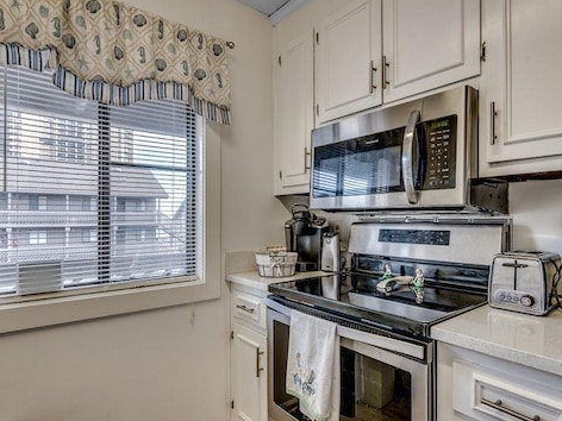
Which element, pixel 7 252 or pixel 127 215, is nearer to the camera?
pixel 7 252

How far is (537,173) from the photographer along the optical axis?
1186mm

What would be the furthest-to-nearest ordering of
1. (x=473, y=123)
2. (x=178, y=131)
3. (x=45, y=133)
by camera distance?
(x=178, y=131) > (x=45, y=133) > (x=473, y=123)

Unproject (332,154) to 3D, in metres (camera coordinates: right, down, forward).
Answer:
(0.27, -0.29, 1.82)

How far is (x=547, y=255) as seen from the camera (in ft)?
4.01

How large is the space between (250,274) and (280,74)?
128cm

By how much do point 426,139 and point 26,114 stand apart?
5.50 ft

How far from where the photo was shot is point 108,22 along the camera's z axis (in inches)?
65.5

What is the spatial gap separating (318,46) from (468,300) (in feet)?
4.94

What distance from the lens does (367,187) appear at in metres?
1.63

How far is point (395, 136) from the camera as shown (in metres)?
1.51

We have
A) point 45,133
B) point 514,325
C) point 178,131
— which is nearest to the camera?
point 514,325

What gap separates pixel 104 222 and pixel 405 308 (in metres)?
1.42

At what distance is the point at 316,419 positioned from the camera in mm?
1336

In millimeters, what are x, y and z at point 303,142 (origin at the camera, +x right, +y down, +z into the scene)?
(131, -403, 2085)

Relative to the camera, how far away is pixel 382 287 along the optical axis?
59.5 inches

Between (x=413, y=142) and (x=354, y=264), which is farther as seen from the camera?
(x=354, y=264)

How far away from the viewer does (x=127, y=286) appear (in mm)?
1780

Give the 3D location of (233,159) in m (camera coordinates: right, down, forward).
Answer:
(-0.28, -0.30, 2.14)

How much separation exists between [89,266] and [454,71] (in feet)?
5.93

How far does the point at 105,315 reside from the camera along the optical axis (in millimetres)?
1673

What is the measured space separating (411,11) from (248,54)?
1042 millimetres

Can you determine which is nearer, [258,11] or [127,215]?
[127,215]
